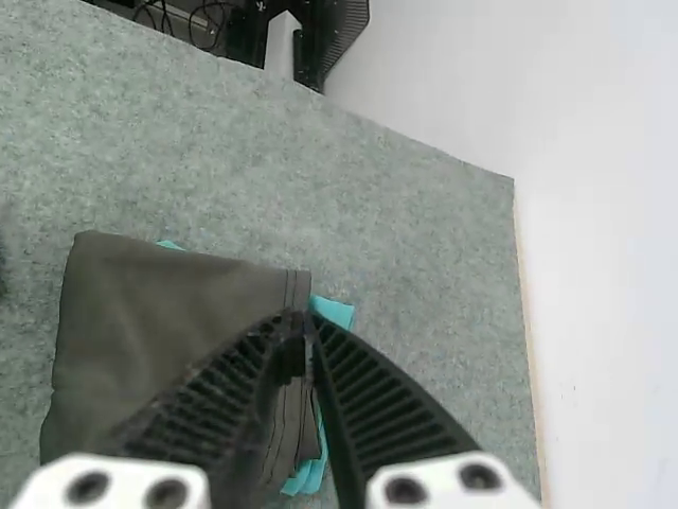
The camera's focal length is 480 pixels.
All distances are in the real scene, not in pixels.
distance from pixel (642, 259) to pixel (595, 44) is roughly 10.9 inches
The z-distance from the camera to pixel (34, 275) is 12.5 inches.
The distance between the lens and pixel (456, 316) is 18.7 inches.
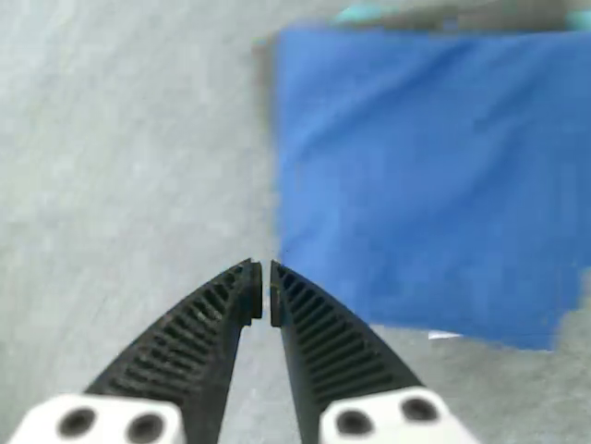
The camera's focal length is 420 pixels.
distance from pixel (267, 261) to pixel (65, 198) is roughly 5.2 inches
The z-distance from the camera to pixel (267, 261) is 10.5 inches.
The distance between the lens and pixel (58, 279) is 10.8 inches.
